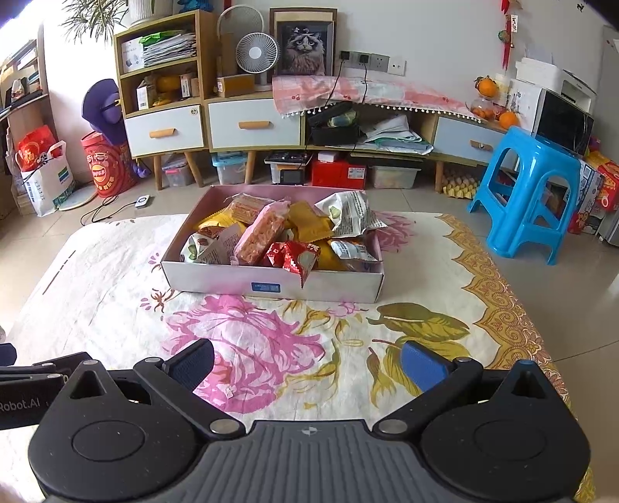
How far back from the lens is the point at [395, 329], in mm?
300
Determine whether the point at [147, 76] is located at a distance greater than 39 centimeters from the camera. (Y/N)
Y.
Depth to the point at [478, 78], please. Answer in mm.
1000
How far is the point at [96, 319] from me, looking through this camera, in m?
0.294
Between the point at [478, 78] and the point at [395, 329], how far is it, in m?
1.446
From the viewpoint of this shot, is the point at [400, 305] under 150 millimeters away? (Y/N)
N.
